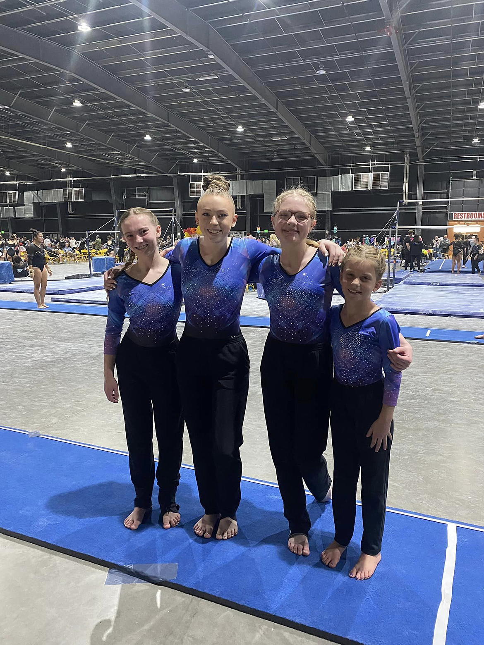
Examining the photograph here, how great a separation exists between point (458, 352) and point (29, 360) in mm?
4948

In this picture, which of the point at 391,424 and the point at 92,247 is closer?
the point at 391,424

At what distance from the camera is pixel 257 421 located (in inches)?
134

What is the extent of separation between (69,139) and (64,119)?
3.82m

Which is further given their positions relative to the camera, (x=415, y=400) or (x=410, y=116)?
(x=410, y=116)

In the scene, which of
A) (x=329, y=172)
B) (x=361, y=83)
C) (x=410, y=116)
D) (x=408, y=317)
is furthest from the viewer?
(x=329, y=172)

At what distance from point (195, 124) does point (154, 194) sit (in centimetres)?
973

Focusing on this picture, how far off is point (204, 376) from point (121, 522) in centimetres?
85

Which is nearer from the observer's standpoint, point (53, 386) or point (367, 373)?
point (367, 373)

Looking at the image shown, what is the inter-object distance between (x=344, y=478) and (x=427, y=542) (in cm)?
53

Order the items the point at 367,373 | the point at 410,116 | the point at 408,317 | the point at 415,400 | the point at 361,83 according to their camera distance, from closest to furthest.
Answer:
1. the point at 367,373
2. the point at 415,400
3. the point at 408,317
4. the point at 361,83
5. the point at 410,116

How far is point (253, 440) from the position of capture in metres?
3.04

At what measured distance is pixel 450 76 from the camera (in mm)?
12992

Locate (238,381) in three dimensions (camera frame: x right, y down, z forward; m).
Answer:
(-0.02, 0.25, 1.86)

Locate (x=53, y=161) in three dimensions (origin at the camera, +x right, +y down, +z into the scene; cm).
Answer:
(-1037, -889, 2477)

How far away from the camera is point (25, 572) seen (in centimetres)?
177

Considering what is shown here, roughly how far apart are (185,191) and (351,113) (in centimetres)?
1218

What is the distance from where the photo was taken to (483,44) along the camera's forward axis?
10867 millimetres

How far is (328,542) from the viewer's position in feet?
6.37

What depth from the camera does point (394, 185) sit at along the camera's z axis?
882 inches

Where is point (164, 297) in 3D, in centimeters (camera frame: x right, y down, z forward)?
(-34, -11, 194)

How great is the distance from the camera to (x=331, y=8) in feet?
31.0

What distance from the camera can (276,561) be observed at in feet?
6.00
